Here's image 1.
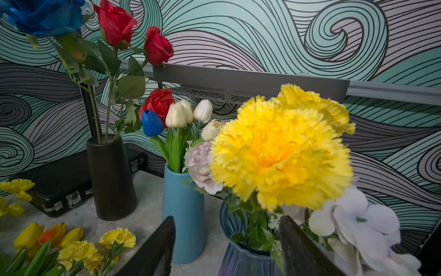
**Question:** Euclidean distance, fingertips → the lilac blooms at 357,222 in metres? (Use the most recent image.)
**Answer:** 0.106

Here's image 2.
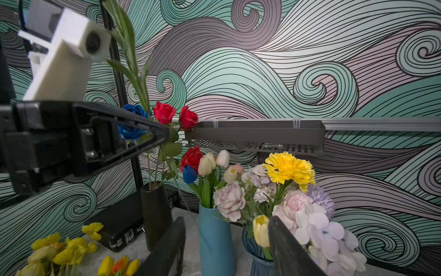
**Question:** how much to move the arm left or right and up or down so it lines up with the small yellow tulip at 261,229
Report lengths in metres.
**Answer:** right by 0.050 and down by 0.115

